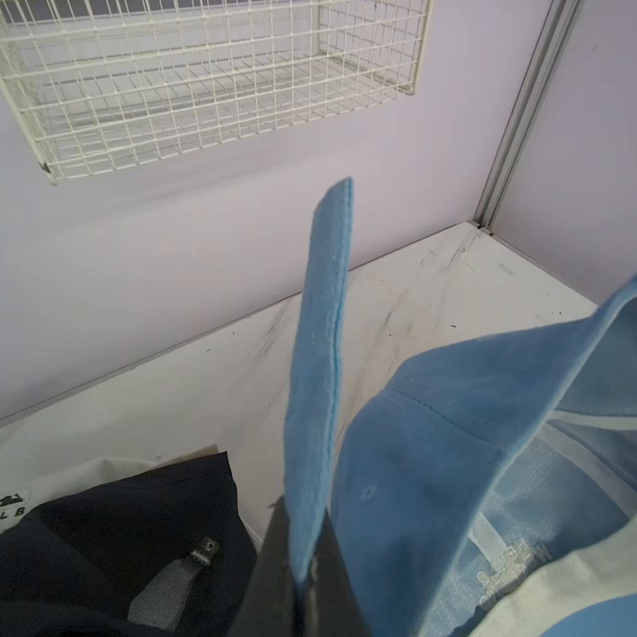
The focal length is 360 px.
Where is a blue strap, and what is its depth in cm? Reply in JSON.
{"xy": [313, 405], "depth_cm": 7.9}
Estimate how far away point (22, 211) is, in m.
0.34
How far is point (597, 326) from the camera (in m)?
0.10
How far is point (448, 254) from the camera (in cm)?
66.2
